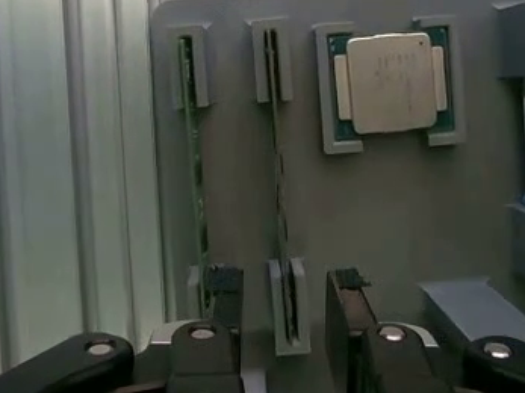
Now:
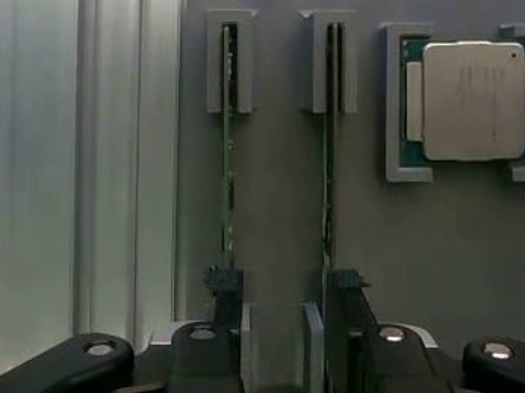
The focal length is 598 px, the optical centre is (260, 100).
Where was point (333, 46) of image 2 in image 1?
[269, 48]
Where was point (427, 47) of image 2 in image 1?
[349, 42]
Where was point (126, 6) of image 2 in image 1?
[103, 28]
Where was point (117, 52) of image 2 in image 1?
[98, 66]
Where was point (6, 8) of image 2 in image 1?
[5, 37]
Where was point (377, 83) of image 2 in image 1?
[313, 75]
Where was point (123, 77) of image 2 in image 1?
[105, 86]
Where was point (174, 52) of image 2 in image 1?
[146, 62]
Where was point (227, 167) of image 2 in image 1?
[194, 152]
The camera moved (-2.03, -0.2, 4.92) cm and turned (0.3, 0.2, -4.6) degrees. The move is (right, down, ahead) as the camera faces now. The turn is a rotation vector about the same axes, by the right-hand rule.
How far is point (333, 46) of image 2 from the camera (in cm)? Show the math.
Same point in image 1: (269, 48)
Lens distortion: small
Without the rotation = (269, 48) rotated by (-0.3, -0.2, 4.6) degrees = (271, 52)
Parallax in x = 271 − 333 = -62 px
Pixels from centre = 271 − 260 = 11 px
Depth = (focal length × move right − pixels from centre × move ahead) ÷ parallax = (598 × (-2.03) − 11 × 4.92) ÷ (-62) = (-1213.94 − 54.12) ÷ (-62) = -1268.06 ÷ (-62) = 20.5 cm
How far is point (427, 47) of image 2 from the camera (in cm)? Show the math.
Same point in image 1: (349, 42)
Lens distortion: small
Without the rotation = (349, 42) rotated by (-0.3, -0.2, 4.6) degrees = (351, 52)
Parallax in x = 351 − 427 = -76 px
Pixels from centre = 351 − 260 = 91 px
Depth = (focal length × move right − pixels from centre × move ahead) ÷ parallax = (598 × (-2.03) − 91 × 4.92) ÷ (-76) = (-1213.94 − 447.72) ÷ (-76) = -1661.66 ÷ (-76) = 21.9 cm
